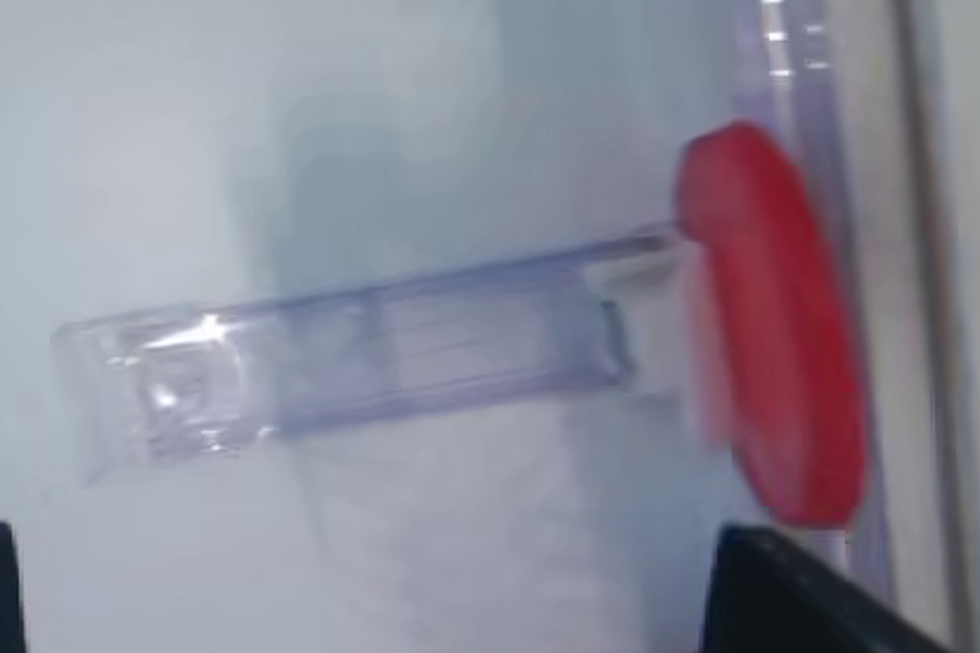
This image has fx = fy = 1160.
Q: From the fingertips, how far forward (along the gripper axis) is the red tomato slice near 772,358? Report lengths in millimetres.
A: 90 millimetres
Q: Left or right of the claw is the red tomato slice near 772,358?
A: Right
